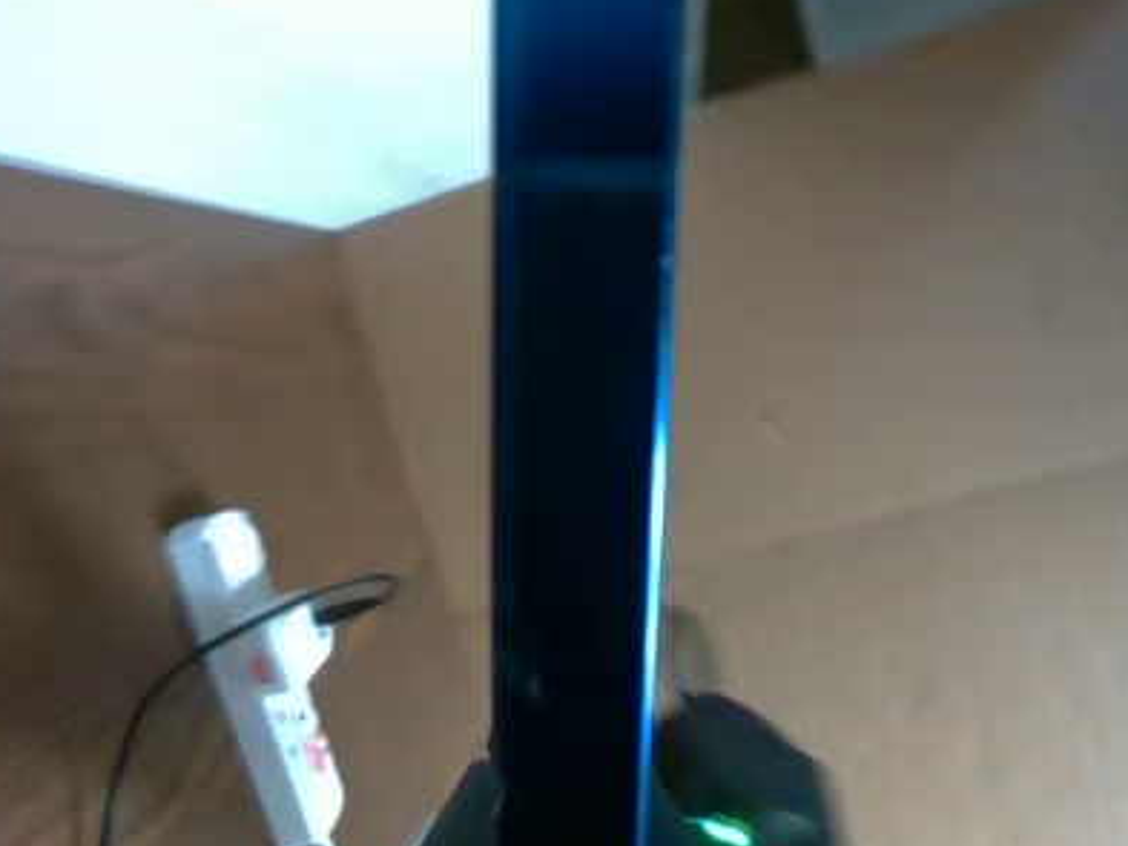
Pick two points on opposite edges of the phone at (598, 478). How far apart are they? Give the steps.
Physical span ≈ 1.0 cm
Edge pixels: (492, 477), (664, 479)
Span in pixels = sqrt((664 - 492)^2 + (479 - 477)^2) = 172 px
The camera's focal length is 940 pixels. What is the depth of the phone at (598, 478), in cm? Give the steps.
Depth = focal length * physical span / span in pixels = 940 * 1.0 / 172 = 5.5 cm
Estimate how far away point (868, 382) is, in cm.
87.8
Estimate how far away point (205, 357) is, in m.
0.63
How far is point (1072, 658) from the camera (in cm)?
88.8
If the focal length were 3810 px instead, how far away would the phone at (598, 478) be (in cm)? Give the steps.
Depth = focal length * physical span / span in pixels = 3810 * 1.0 / 172 = 22.2 cm
